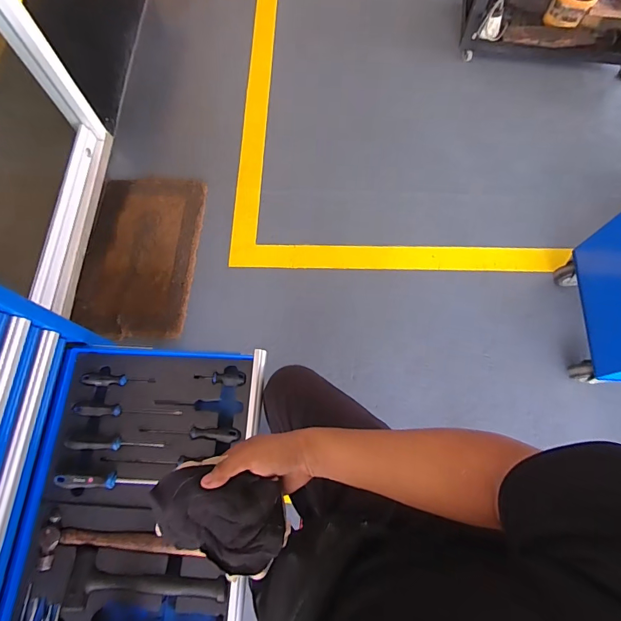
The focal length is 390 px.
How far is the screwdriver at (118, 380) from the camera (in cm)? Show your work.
Edges: (80, 377), (154, 383)
True span across the view: about 15.2 cm
Span in the image = sqrt((154 - 80)^2 + (383 - 377)^2) = 74 px
Distance from the camera = focal length * true span / span in the image = 390 * 15.2 / 74 = 80.1 cm
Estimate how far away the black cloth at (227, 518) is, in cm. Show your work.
Edges: (155, 518), (286, 518)
True span across the view: about 15.8 cm
Span in the image = 286 - 155 = 131 px
Distance from the camera = focal length * true span / span in the image = 390 * 15.8 / 131 = 47.0 cm
